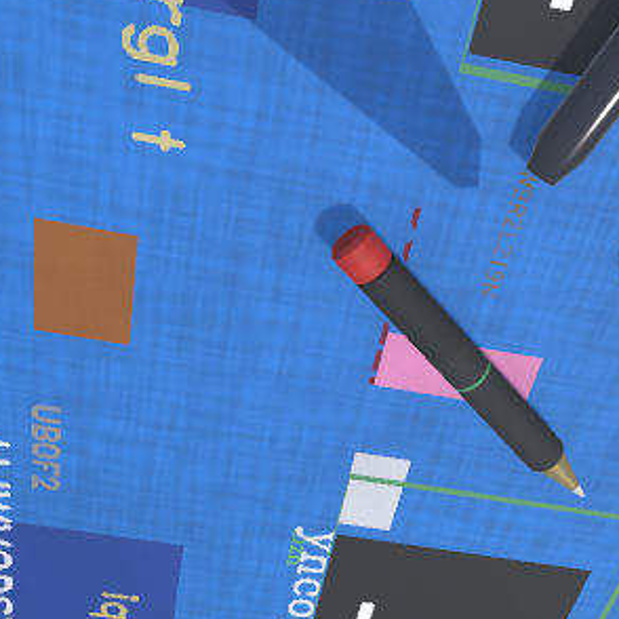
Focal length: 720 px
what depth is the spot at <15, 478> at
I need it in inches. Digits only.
7.8
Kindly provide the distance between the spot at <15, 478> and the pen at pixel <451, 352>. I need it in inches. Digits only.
4.8
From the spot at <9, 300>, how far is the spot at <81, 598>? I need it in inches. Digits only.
4.0
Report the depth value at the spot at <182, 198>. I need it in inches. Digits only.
6.2
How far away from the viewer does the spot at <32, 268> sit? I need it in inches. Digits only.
6.5
